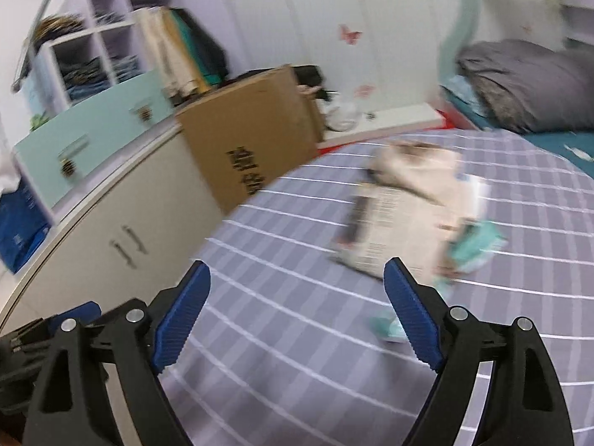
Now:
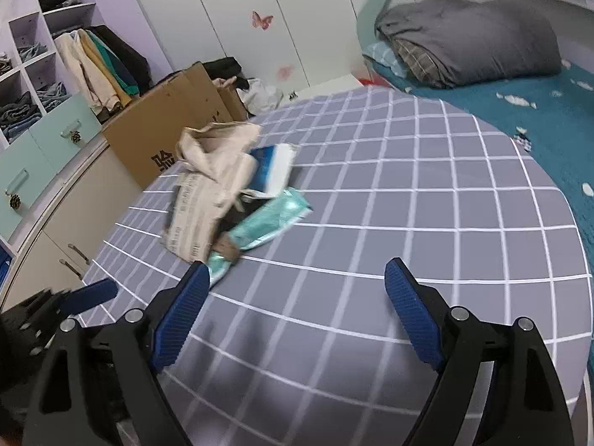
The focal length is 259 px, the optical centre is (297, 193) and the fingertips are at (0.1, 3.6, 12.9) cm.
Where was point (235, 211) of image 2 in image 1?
[460, 235]
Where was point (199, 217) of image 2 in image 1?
[416, 236]
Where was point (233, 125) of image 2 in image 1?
[424, 145]
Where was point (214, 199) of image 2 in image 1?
[439, 220]
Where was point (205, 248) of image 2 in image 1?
[431, 270]
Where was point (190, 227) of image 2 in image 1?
[402, 246]
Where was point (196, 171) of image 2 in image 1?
[397, 185]
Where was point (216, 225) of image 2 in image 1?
[444, 247]
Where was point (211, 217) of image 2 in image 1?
[437, 239]
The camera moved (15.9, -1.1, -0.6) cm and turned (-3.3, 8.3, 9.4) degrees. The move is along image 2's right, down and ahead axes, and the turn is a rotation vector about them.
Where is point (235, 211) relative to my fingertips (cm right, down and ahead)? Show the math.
In image 1: (460, 235)
Lens distortion: too large to triangulate
Estimated depth ≈ 20.6 cm
Right of the camera = (x - centre x) × depth / focal length = (235 - 297) × 20.6 / 259 = -4.9 cm
Down from the camera = (y - centre y) × depth / focal length = (211 - 193) × 20.6 / 259 = 1.4 cm
From the fingertips = (right, down, depth) - fingertips = (-4.9, 1.4, 20.6) - (0.1, 3.6, 12.9) = (-5.0, -2.2, 7.7) cm
Between the fingers? no
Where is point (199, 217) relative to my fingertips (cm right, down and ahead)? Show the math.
In image 1: (416, 236)
Lens distortion: too large to triangulate
Estimated depth ≈ 21.6 cm
Right of the camera ≈ -8.6 cm
Down from the camera ≈ 2.1 cm
From the fingertips = (right, down, depth) - fingertips = (-8.6, 2.1, 21.6) - (0.1, 3.6, 12.9) = (-8.7, -1.5, 8.7) cm
Between the fingers? no
